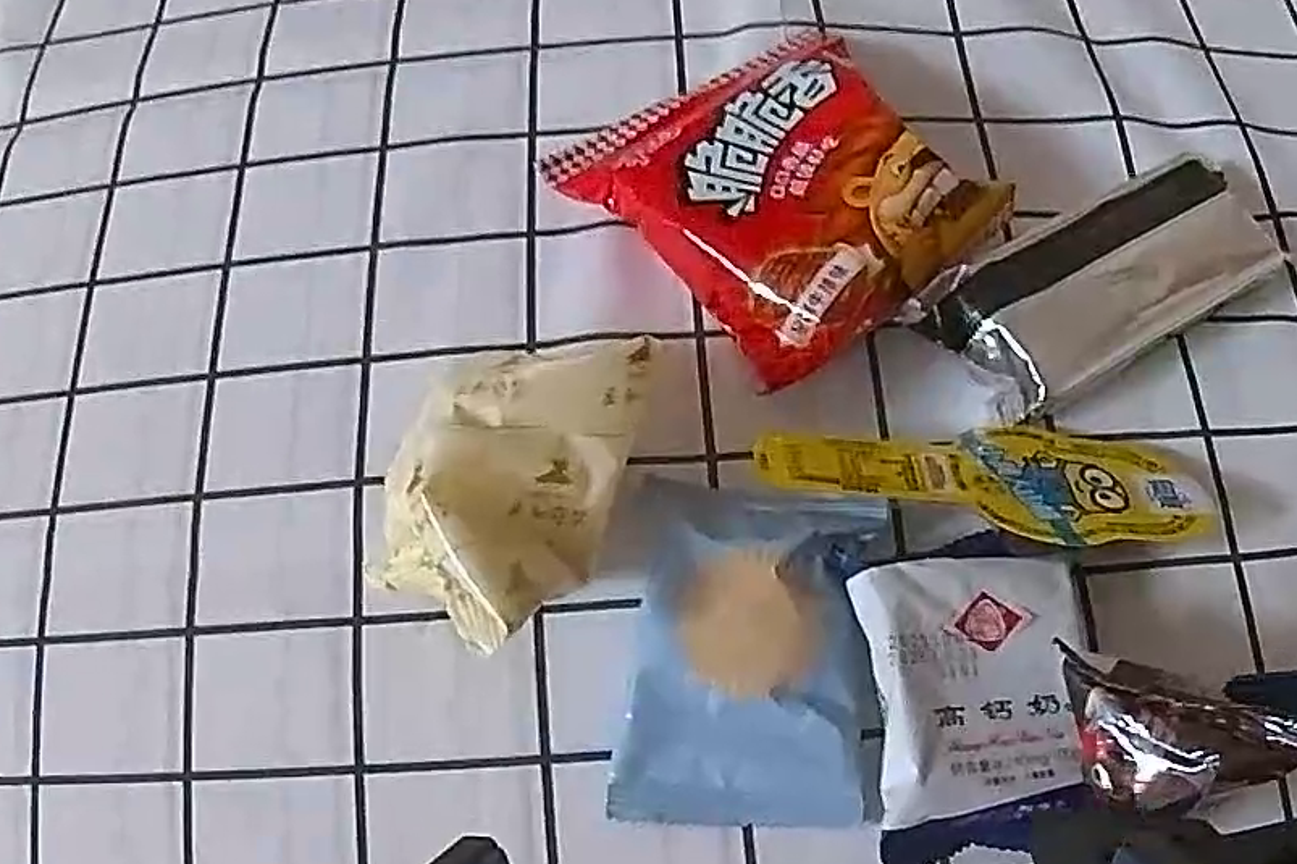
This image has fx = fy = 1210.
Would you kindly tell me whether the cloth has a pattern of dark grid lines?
Yes, it does.
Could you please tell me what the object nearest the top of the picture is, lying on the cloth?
It is a red snack packet with a cartoon character and Chinese writing on it.
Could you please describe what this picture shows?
Several packaged items in assorted colours lie on a white cloth with a black grid pattern, with dark parts, probably of a gripper, at the bottom edge.
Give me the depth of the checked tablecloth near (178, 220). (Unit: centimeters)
32.8 centimeters
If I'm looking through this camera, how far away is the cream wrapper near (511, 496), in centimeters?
26.2 centimeters
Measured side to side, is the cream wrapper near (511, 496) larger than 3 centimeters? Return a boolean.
true
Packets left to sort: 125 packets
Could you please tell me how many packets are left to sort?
125 packets
